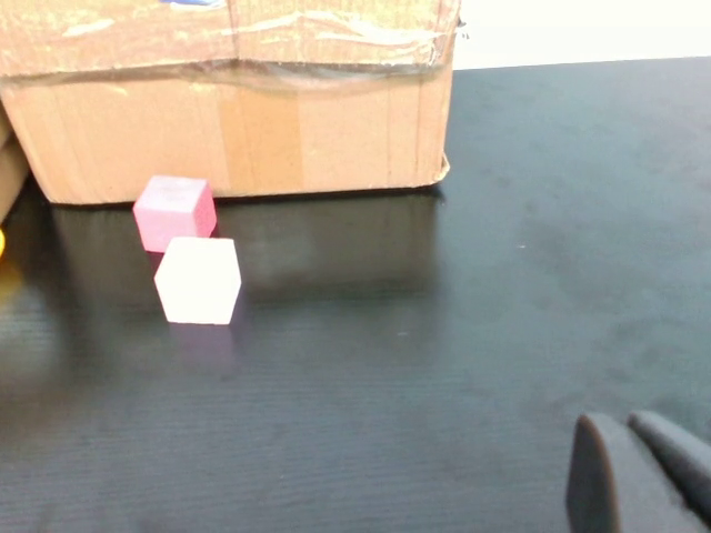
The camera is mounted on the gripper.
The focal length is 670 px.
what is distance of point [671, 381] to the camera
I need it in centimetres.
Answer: about 37.0 cm
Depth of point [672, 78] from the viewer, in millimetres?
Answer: about 648 mm
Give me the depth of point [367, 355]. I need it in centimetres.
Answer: about 37.9 cm
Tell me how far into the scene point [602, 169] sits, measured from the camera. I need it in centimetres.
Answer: about 52.7 cm
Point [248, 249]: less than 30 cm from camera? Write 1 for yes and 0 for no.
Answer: 0
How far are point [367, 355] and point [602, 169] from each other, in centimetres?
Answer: about 27.0 cm
